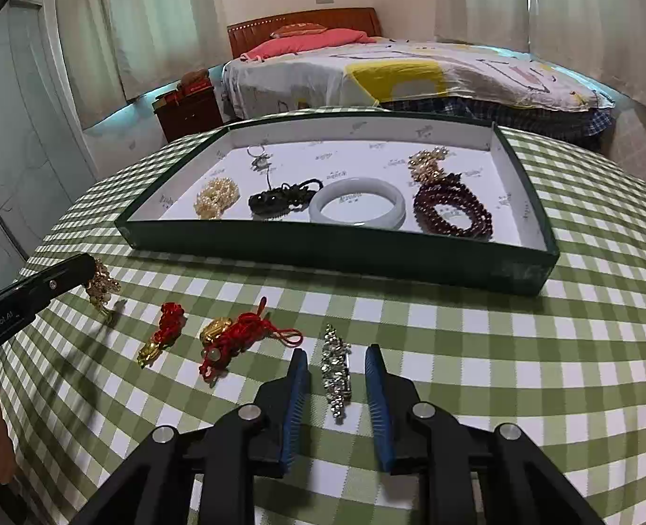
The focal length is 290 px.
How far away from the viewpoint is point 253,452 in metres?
0.062

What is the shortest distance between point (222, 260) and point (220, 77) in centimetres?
241.8

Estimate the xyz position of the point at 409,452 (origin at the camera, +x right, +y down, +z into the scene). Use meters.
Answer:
(0.022, 0.048, 0.059)

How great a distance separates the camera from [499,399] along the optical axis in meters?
0.101

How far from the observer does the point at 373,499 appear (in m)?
0.083

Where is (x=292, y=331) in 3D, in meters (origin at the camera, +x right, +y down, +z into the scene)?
(-0.016, 0.036, 0.147)

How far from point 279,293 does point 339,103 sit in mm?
452

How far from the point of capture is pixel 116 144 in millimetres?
1874

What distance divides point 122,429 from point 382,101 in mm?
589

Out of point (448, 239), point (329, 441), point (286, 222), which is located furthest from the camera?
point (286, 222)

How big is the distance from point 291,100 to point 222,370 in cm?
77.3

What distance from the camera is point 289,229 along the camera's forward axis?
15.7 centimetres

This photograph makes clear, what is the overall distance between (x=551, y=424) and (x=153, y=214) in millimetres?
350

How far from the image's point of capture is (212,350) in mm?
128

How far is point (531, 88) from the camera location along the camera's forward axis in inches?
23.06

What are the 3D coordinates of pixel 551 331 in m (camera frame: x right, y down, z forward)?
(0.124, 0.035, 0.117)

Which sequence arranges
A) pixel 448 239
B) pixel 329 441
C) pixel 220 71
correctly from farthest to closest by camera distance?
pixel 220 71, pixel 448 239, pixel 329 441

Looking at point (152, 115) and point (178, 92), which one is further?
point (152, 115)

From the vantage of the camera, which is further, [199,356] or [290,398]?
[199,356]

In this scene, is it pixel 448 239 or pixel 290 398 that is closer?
pixel 290 398

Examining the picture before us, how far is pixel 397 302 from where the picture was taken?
15.0 centimetres

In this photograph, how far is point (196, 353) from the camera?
5.78 inches

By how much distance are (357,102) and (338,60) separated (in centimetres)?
18.2
